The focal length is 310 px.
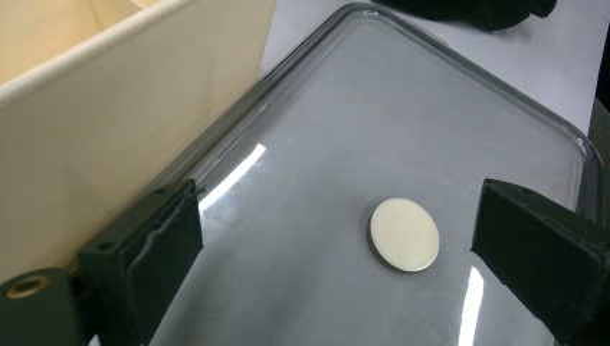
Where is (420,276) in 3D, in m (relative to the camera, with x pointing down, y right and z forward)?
(0.047, 0.053, 0.143)

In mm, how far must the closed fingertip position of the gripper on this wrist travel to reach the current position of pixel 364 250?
43

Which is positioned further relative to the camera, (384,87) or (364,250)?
(384,87)

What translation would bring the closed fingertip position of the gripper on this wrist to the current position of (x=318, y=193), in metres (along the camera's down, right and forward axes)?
(0.002, -0.003, 0.036)

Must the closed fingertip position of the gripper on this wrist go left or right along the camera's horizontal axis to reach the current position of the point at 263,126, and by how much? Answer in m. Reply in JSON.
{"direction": "left", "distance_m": 0.031}

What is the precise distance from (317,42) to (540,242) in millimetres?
171

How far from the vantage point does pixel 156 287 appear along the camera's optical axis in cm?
6.9

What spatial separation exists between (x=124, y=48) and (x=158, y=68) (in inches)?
0.64

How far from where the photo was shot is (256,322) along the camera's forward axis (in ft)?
0.388

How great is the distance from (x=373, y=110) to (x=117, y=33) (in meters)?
0.140

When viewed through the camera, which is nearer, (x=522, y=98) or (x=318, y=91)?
(x=318, y=91)

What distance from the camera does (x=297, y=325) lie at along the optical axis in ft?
0.398

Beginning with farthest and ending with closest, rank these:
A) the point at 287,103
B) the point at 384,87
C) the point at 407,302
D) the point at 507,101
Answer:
the point at 507,101 → the point at 384,87 → the point at 287,103 → the point at 407,302

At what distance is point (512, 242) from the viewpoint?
6.8cm

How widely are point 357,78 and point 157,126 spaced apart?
0.408 ft

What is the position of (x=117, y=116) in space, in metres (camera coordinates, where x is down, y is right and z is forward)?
(-0.016, -0.053, 0.087)

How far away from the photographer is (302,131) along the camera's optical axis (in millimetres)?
163

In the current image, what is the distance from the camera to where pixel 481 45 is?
0.798 feet

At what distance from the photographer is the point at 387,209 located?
150mm

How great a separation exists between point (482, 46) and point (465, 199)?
0.145 m

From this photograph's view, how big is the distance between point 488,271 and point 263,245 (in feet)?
0.364

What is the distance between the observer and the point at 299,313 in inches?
4.86

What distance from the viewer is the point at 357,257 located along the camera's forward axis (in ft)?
0.458

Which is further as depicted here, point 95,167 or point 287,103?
point 287,103

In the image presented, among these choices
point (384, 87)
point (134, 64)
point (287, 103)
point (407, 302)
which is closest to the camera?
point (134, 64)

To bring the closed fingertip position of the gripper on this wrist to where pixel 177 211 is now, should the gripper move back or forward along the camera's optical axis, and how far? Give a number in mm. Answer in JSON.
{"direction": "back", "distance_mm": 36}

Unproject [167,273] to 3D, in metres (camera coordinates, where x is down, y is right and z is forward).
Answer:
(0.024, -0.033, 0.074)
